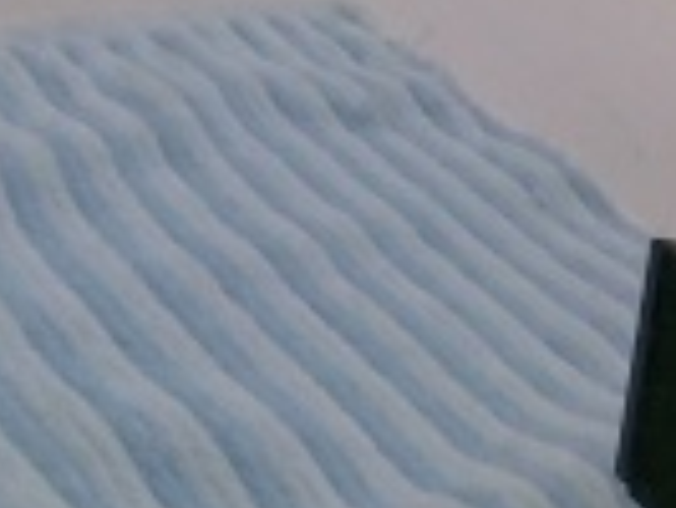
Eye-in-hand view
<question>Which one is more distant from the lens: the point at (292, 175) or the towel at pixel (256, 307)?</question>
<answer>the point at (292, 175)</answer>
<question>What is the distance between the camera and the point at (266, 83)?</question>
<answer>around 37.3 cm</answer>
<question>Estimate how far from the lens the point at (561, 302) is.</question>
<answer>around 33.5 cm</answer>
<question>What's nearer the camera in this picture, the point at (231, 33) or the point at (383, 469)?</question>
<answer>the point at (383, 469)</answer>
